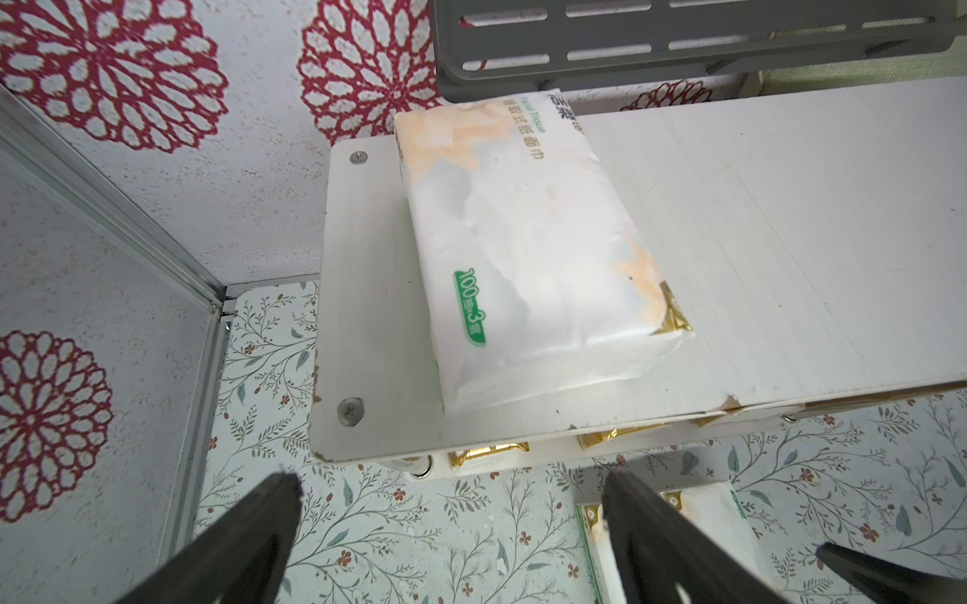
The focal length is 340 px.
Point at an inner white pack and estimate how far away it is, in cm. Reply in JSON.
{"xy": [549, 296], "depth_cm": 12.0}
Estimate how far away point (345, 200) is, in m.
0.216
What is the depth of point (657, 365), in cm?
15.6
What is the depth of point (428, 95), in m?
0.397
